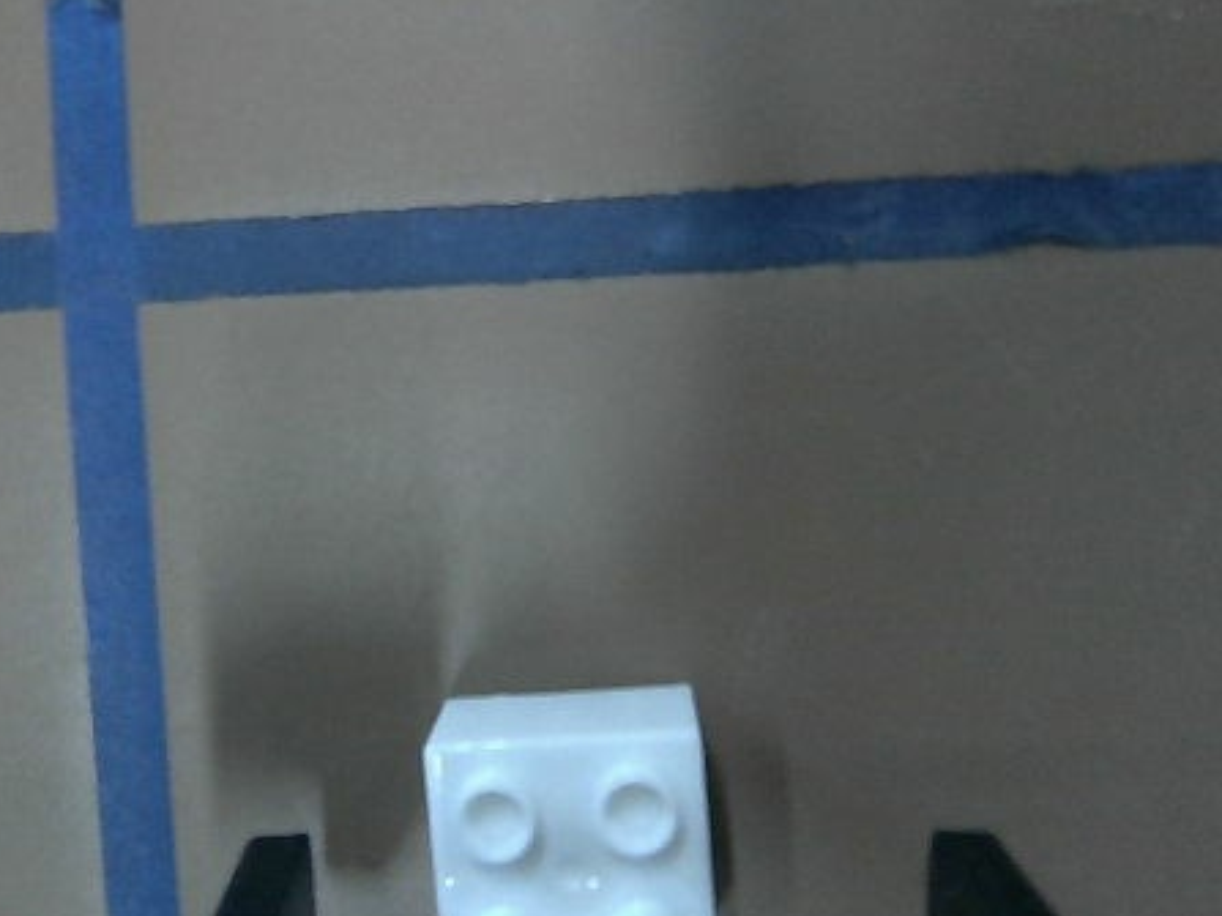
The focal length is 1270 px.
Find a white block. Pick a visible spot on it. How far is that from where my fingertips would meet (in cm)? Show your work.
Where the fingertips would meet: pixel (630, 870), depth ≈ 16.0 cm
White block: pixel (564, 794), depth ≈ 14.9 cm
Forward = object depth - fingertip depth = 14.9 - 16.0 = -1.1 cm
Right of the fingertips ≈ -0.9 cm
Down from the fingertips ≈ -1.3 cm
Total distance = √(forward² + right² + down²) = √((-1.1)² + (-0.9)² + (-1.3)²) = 1.9 cm
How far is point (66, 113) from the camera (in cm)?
16.5
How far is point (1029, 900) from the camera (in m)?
0.130
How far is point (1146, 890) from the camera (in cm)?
16.3
